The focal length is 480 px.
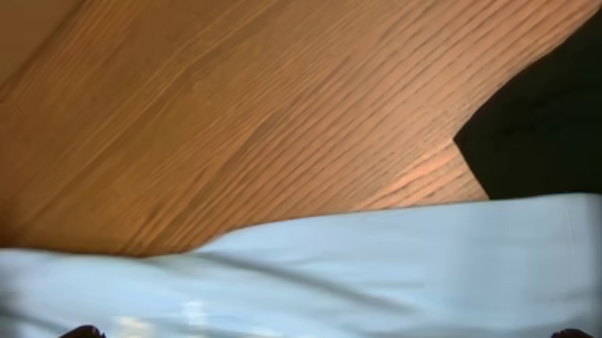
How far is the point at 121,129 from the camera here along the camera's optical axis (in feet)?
1.825

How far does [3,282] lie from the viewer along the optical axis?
2.009 feet

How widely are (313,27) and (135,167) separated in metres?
0.255

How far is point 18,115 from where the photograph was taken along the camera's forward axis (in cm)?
61.8

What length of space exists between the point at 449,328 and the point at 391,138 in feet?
0.587

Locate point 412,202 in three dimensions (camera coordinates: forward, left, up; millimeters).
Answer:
(431, -102, -31)

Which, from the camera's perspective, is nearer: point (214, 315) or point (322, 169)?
point (322, 169)

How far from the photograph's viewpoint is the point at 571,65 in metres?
0.379

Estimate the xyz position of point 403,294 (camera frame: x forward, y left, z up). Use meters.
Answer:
(0.434, -0.095, -0.116)

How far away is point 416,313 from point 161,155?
1.036ft

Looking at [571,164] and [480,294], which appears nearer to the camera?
[571,164]

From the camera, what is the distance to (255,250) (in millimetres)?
492

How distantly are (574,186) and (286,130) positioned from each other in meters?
0.263

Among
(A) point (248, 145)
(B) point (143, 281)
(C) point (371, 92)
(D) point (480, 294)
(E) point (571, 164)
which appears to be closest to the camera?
(E) point (571, 164)

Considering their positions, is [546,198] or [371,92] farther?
[371,92]

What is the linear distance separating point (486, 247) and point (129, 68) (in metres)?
0.424

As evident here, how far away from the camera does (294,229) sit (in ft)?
1.559

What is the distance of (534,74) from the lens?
0.388 m

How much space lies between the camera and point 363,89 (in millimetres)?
448

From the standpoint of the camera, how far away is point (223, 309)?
19.92 inches

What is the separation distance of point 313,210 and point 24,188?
38.8 centimetres

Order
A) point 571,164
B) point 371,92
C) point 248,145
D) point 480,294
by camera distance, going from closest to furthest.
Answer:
point 571,164 < point 480,294 < point 371,92 < point 248,145

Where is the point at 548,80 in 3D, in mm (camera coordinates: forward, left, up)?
(385, -205, 73)
